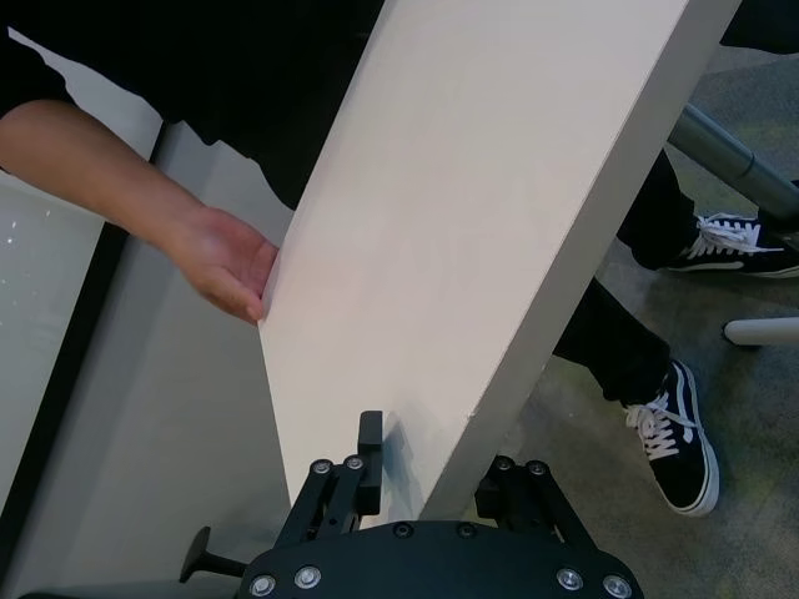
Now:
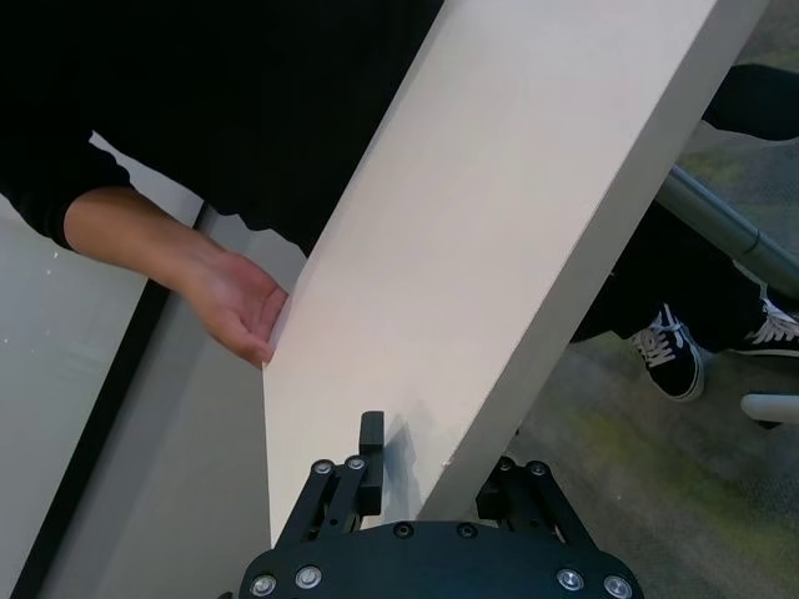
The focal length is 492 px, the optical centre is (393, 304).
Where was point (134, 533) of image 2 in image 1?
[110, 475]
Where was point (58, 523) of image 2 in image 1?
[32, 468]
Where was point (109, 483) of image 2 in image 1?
[81, 428]
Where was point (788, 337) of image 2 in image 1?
[718, 250]
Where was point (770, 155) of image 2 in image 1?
[713, 82]
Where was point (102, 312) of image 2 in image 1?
[60, 257]
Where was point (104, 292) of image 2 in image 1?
[60, 237]
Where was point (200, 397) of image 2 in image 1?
[167, 341]
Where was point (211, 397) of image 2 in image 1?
[178, 340]
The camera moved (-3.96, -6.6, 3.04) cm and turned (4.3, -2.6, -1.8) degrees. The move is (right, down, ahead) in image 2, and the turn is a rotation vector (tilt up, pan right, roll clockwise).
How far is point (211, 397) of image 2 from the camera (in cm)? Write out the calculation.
In image 1: (178, 340)
Lens distortion: small
Corrected for the turn = (178, 340) rotated by (-4.3, 2.6, 1.8) degrees = (201, 370)
Shift in y = 370 − 397 = -27 px
Pixels from centre = 370 − 304 = 66 px
Depth = (focal length × move down − pixels from centre × move ahead) / shift = (492 × (-6.6) − 66 × 3.04) / (-27) = (-3247.2 − 200.64) / (-27) = -3447.84 / (-27) = 127.7 cm
